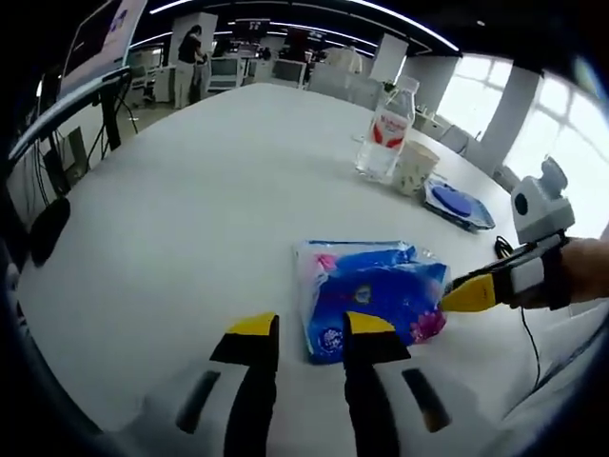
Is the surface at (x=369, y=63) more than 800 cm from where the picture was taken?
no
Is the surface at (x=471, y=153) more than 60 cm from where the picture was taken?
yes
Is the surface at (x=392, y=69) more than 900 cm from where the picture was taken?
no
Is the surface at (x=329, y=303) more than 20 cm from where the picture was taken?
no
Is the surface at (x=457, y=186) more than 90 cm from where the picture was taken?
no
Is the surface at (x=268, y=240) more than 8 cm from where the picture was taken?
yes
